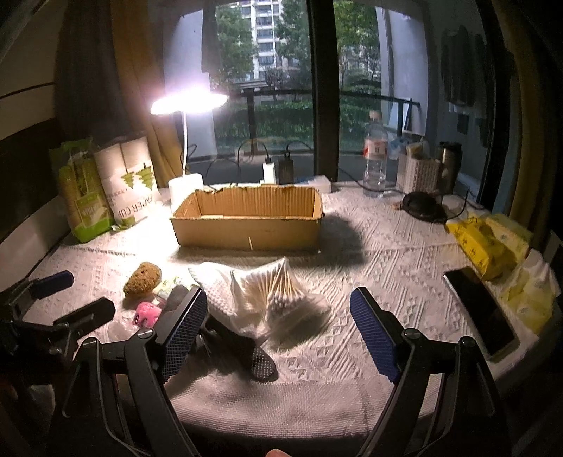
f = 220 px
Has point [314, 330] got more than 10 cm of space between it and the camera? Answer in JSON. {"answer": true}
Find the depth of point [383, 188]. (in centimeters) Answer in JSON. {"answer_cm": 51.5}
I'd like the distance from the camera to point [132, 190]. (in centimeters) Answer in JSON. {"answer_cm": 42.9}
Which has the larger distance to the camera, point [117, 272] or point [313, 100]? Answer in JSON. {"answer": "point [313, 100]"}
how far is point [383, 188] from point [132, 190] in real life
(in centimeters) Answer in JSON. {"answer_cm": 62.9}
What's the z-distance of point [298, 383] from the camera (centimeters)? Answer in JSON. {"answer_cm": 17.7}
